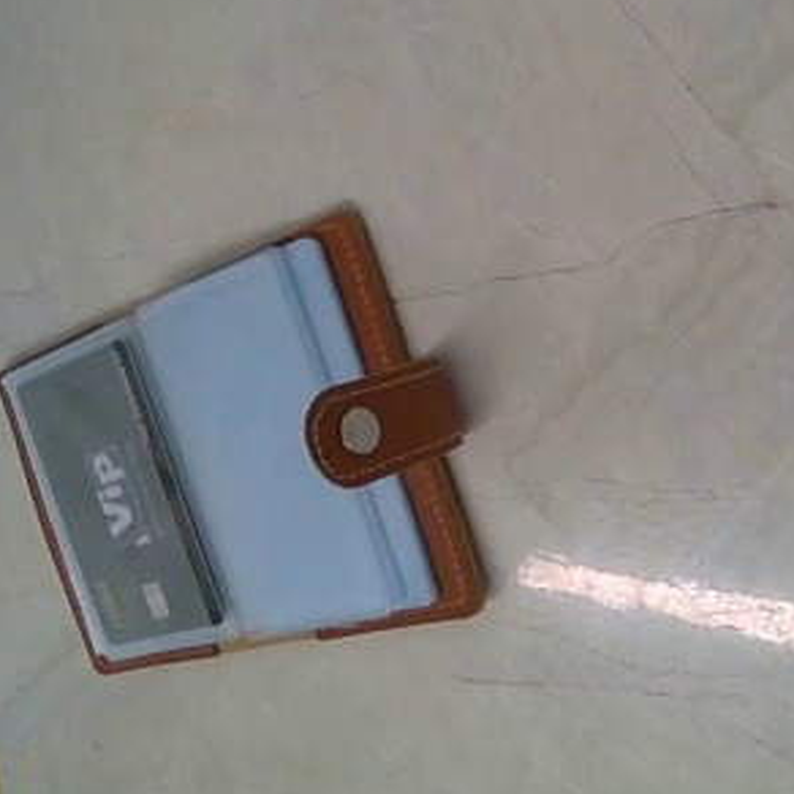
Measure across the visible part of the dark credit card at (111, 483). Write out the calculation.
True span ~ 8.5 cm
Edge pixels: (67, 362), (166, 632)
Span in the image = sqrt((166 - 67)**2 + (632 - 362)**2) = 288 px
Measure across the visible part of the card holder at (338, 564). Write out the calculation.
True span ~ 9.8 cm
Edge pixels: (185, 287), (311, 635)
Span in the image = sqrt((311 - 185)**2 + (635 - 287)**2) = 370 px
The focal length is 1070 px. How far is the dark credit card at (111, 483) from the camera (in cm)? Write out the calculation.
Depth = focal length * true span / span in the image = 1070 * 8.5 / 288 = 31.6 cm
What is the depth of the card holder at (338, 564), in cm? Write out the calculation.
Depth = focal length * true span / span in the image = 1070 * 9.8 / 370 = 28.3 cm
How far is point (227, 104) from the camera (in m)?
0.275
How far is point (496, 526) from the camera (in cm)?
25.9
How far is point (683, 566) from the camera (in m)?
0.236
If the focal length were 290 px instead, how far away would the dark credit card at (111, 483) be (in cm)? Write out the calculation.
Depth = focal length * true span / span in the image = 290 * 8.5 / 288 = 8.6 cm
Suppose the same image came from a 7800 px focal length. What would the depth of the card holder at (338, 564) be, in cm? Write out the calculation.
Depth = focal length * true span / span in the image = 7800 * 9.8 / 370 = 206.6 cm
